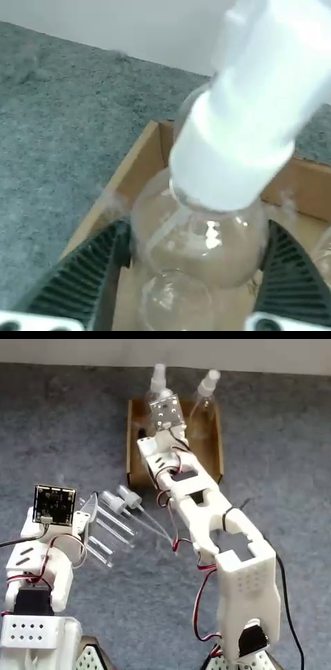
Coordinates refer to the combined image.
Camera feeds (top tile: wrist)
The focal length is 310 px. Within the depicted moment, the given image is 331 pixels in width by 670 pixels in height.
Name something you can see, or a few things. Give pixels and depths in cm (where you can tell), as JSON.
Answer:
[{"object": "cardboard box", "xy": [142, 162], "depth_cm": 17.8}, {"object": "clear bottle", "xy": [204, 249]}]

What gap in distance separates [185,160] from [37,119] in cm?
20.6

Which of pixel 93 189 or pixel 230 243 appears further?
pixel 93 189

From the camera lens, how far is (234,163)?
6.1 cm

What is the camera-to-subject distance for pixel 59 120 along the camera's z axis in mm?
244

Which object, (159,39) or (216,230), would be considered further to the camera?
(159,39)

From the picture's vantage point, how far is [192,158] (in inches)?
2.63

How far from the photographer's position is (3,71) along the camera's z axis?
28.2 cm

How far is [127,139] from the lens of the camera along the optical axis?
0.766 ft

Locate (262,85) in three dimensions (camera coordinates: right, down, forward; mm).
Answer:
(16, -13, 51)

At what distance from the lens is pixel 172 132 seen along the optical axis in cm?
18.6

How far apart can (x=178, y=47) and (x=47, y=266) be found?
0.691 ft

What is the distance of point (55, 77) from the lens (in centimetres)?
27.9

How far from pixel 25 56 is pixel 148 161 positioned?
19.7 cm

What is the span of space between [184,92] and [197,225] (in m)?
0.20

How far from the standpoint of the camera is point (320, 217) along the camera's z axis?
7.43 inches

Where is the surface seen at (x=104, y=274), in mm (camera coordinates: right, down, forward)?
(-17, 31, 88)

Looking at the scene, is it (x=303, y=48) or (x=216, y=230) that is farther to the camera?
(x=216, y=230)
